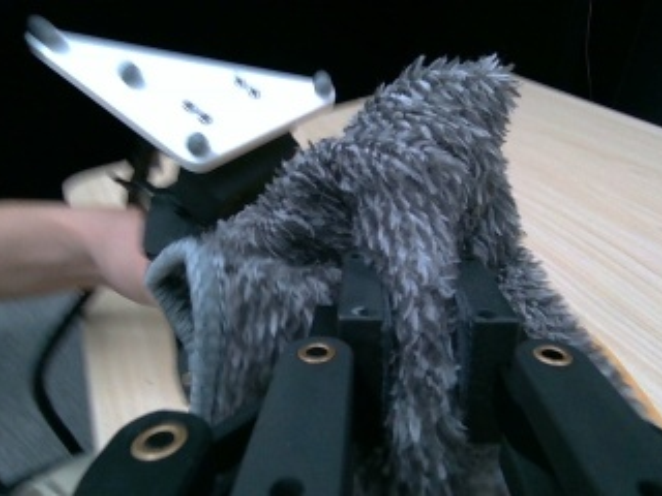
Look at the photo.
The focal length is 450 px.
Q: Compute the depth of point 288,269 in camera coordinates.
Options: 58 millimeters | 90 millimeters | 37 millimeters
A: 90 millimeters
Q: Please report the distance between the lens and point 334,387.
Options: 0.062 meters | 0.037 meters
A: 0.062 meters
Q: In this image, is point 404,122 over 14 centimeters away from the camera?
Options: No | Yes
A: No
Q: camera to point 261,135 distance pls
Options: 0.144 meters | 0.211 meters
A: 0.144 meters
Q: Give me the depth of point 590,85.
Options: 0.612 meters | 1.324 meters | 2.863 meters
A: 1.324 meters
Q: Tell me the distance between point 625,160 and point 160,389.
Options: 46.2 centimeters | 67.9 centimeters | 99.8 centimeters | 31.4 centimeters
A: 46.2 centimeters
